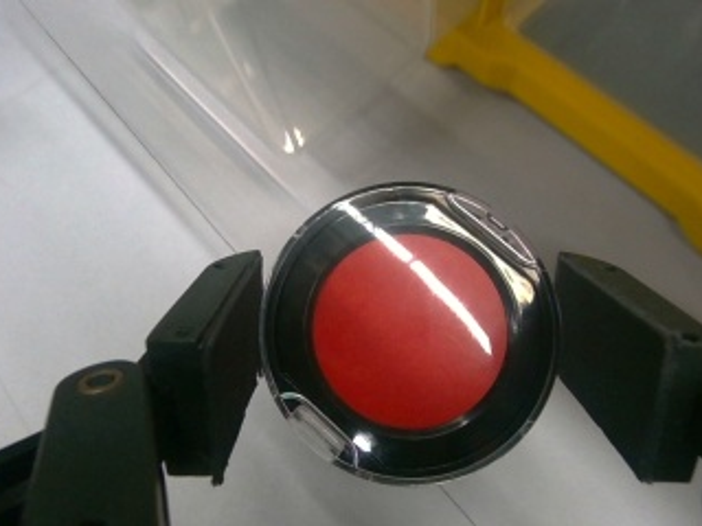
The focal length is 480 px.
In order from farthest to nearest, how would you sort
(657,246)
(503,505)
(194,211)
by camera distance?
(194,211) > (657,246) > (503,505)

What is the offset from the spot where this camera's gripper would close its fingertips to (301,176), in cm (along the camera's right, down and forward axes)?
(-3.1, -4.1, 8.0)

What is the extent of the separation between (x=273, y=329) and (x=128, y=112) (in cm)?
17.2

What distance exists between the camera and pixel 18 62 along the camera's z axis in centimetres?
22.7

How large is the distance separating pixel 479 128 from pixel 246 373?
14.8 cm

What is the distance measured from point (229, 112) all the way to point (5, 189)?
9.9cm

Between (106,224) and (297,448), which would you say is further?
(106,224)

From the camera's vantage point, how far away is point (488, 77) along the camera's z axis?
185 mm

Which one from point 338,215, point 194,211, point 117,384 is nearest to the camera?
point 117,384

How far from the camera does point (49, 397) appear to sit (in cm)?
16.9

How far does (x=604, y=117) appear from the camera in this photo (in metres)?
0.162

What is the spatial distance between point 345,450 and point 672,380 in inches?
1.96

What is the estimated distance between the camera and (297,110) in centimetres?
20.4

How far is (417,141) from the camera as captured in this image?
0.633 ft

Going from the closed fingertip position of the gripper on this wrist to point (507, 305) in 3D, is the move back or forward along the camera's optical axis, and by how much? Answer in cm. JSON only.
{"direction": "back", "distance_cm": 3.1}

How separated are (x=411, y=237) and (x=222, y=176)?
0.131m

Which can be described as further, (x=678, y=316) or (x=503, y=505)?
(x=503, y=505)

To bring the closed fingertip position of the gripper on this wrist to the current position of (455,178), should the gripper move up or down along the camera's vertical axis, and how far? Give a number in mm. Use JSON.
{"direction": "up", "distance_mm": 39}

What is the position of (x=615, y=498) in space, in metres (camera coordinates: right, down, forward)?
(0.081, 0.072, 0.143)

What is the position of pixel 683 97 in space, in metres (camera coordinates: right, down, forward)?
(0.134, -0.067, 0.187)

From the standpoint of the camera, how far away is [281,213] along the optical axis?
187 mm

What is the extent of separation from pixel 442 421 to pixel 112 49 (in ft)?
0.761

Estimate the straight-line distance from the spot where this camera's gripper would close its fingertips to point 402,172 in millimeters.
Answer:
88

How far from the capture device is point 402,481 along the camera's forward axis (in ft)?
0.254

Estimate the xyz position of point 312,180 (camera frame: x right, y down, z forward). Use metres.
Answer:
(-0.015, -0.033, 0.191)

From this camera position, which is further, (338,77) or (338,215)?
(338,77)

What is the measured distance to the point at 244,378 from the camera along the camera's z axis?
85 mm
